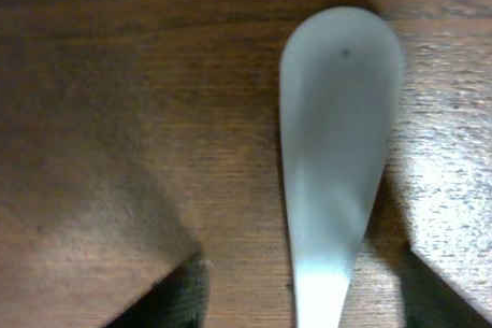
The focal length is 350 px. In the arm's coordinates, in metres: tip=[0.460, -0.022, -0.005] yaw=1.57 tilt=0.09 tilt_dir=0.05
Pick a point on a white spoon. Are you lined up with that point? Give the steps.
White spoon: at (342, 58)
Spot straight below the gripper: (291, 271)
Offset right in the picture ~ 0.009 m
Offset up in the picture ~ 0.060 m
Picture right, in the arm's axes = (cos(yaw), sin(yaw)) = (cos(1.57), sin(1.57)) = (0.001, 1.000)
Picture up, in the arm's axes = (-sin(yaw), cos(yaw)) = (-1.000, 0.001)
Move = offset right * picture right + offset up * picture up = 0.009 * (0.001, 1.000) + 0.060 * (-1.000, 0.001) = (-0.060, 0.009) m
New position = tip + move = (0.460, -0.022) + (-0.060, 0.009) = (0.400, -0.013) m
Distance to move = sqrt((-0.060)**2 + 0.009**2) = 0.061 m
Lined up (within 0.02 m)? 0.061 >= 0.02, so no
